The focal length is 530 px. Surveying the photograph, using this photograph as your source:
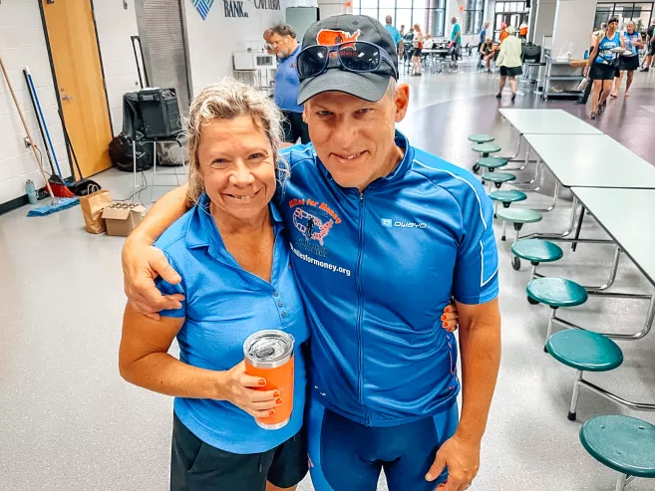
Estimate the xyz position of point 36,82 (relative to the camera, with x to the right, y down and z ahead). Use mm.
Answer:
(-3338, -1875, 6092)

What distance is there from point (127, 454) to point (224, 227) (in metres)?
1.71

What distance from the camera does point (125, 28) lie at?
749 cm

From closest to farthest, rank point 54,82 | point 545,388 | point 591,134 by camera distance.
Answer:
1. point 545,388
2. point 591,134
3. point 54,82

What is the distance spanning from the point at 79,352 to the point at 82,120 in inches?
178

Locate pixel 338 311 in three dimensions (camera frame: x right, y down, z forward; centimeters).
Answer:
(3, 16, 129)

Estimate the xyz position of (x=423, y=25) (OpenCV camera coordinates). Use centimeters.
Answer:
(470, -1083, 2596)

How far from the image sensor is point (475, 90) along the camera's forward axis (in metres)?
13.9

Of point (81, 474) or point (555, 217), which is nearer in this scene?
point (81, 474)

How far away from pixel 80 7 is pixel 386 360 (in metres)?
7.00

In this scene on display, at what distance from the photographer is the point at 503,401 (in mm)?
2830

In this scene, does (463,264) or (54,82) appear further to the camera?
(54,82)

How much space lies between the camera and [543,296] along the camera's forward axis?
2982 mm

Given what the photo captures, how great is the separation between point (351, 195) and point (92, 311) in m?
3.13

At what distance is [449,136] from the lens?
8.62 m

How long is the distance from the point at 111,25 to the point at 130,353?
719 cm

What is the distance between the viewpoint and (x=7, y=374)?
3103 millimetres

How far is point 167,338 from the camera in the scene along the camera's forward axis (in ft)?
4.16

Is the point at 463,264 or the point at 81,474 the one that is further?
the point at 81,474

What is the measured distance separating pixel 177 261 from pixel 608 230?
8.33 feet

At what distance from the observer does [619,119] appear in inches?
385

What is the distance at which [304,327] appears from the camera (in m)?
1.35

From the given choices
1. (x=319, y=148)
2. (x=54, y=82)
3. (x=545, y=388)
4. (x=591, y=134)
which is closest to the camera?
(x=319, y=148)
